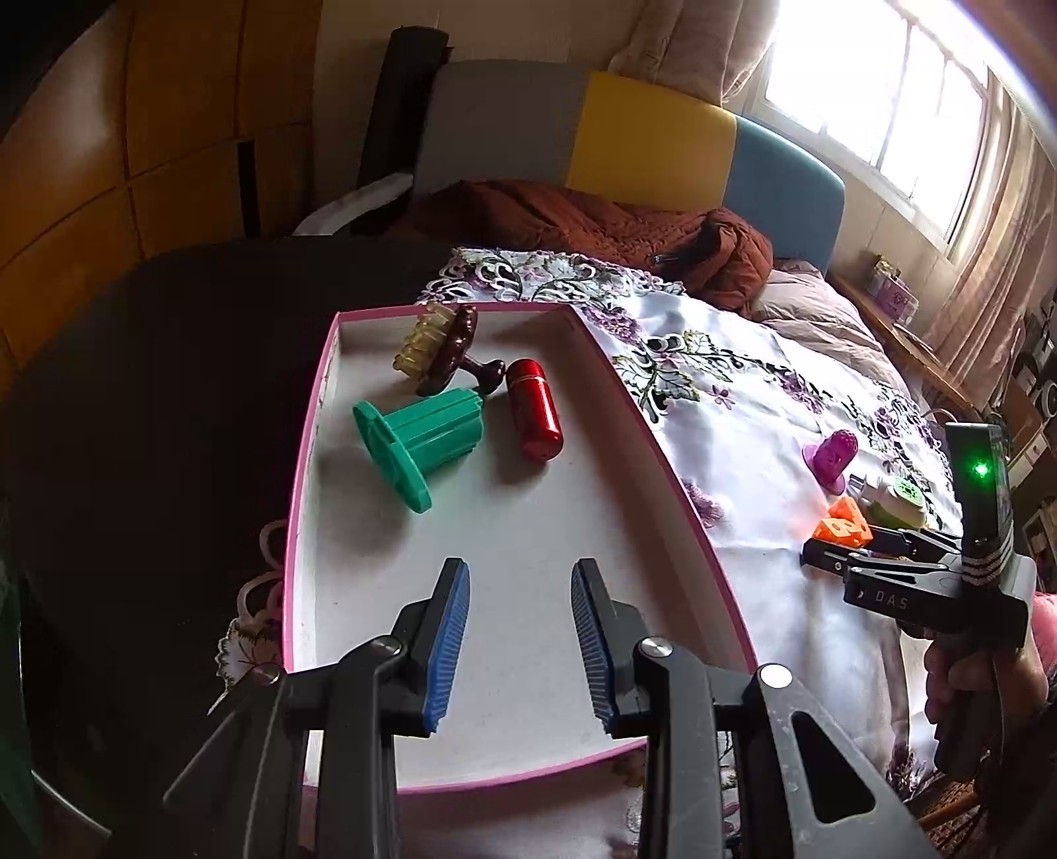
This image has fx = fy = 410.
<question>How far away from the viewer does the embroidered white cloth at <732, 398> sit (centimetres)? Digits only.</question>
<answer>31.9</answer>
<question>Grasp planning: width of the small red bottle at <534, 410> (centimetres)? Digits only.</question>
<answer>2.5</answer>
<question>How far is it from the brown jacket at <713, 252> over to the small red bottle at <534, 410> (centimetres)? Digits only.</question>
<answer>61.3</answer>
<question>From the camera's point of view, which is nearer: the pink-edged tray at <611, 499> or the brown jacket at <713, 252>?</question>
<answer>pink-edged tray</answer>
